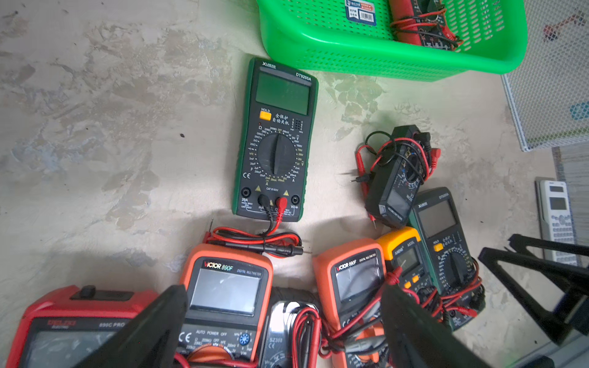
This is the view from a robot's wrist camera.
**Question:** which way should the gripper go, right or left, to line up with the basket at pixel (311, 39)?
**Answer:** Right.

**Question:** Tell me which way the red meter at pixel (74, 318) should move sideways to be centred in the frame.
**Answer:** Right.

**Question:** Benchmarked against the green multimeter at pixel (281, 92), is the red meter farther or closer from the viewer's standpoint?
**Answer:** Closer.

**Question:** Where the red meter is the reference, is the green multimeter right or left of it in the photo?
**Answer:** Right.

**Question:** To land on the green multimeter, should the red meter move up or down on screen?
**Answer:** Up.

